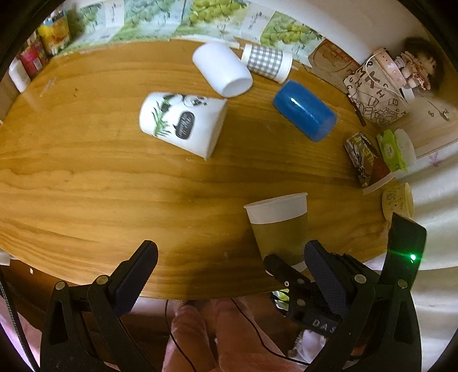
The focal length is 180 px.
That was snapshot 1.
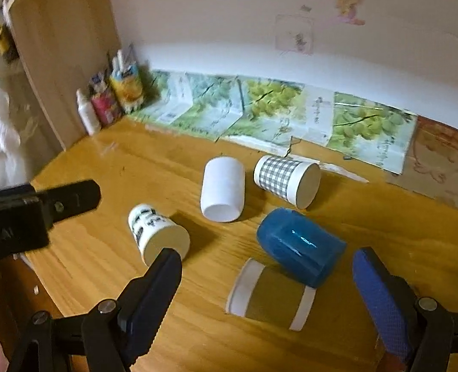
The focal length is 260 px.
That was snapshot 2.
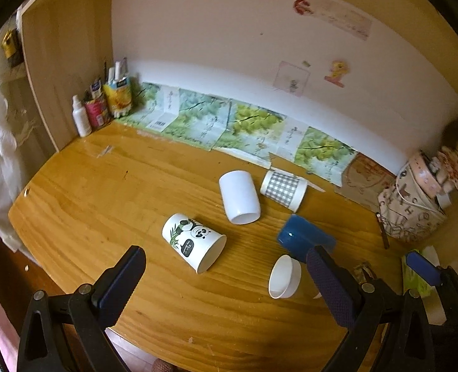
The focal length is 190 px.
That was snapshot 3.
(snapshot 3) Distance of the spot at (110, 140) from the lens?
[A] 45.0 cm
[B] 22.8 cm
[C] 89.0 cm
[A]
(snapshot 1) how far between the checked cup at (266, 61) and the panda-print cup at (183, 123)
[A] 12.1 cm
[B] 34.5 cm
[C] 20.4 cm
[C]
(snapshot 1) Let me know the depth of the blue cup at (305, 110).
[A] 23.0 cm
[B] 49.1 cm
[A]
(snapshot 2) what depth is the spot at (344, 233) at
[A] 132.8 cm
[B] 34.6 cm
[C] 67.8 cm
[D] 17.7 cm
[B]
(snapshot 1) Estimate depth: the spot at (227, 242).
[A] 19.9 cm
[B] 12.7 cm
[A]
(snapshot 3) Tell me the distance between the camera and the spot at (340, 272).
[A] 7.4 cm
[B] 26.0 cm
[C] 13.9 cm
[A]
